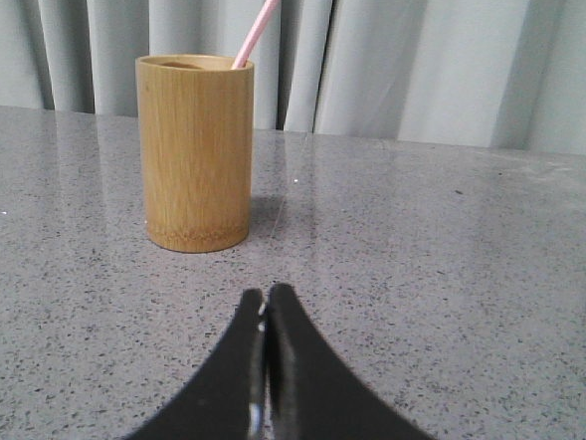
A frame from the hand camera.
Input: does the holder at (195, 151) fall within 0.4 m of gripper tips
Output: Yes
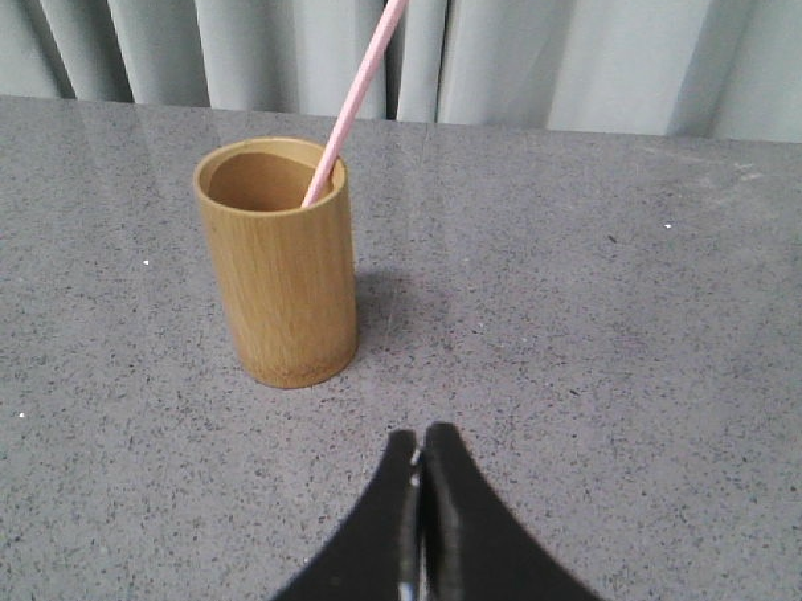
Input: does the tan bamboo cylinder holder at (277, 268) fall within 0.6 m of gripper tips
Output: Yes
